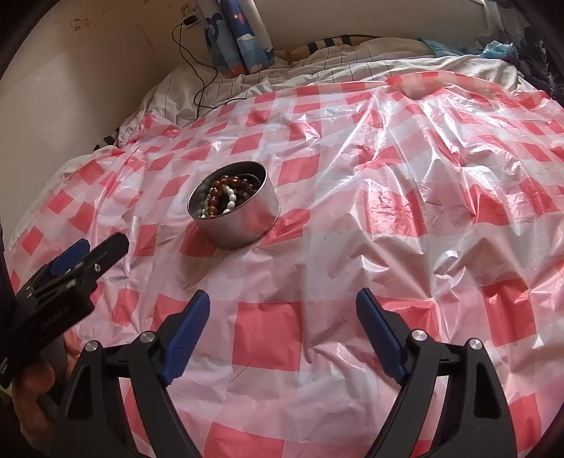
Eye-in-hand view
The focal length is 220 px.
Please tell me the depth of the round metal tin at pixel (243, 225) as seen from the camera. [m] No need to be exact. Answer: approx. 0.21 metres
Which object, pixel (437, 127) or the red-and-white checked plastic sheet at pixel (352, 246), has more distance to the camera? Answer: pixel (437, 127)
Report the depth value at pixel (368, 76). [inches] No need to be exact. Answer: approx. 17 inches
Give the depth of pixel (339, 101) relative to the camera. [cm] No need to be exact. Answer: approx. 38 centimetres
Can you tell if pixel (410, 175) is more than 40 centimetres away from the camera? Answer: nope
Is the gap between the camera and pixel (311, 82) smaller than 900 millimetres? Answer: yep
